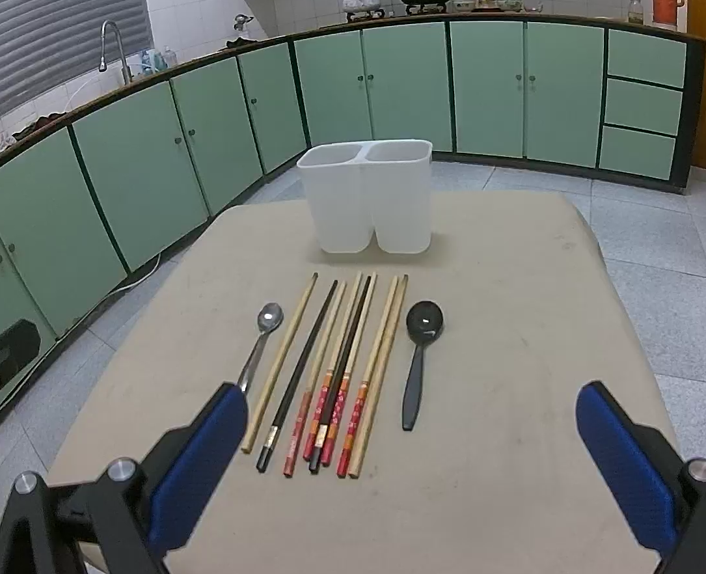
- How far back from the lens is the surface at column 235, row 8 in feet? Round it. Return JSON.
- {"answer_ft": 7}
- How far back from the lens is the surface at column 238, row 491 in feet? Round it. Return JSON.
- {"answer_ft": 1}
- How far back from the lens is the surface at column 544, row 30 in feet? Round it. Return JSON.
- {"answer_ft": 4}
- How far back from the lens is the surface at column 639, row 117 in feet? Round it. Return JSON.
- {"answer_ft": 4}
